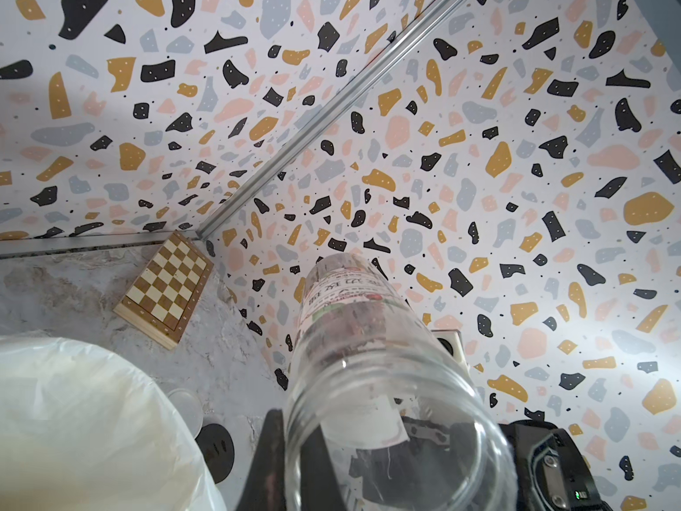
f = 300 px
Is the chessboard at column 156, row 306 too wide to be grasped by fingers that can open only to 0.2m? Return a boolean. false
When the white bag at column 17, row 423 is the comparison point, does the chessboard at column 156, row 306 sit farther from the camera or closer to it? farther
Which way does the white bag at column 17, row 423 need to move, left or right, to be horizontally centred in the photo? right
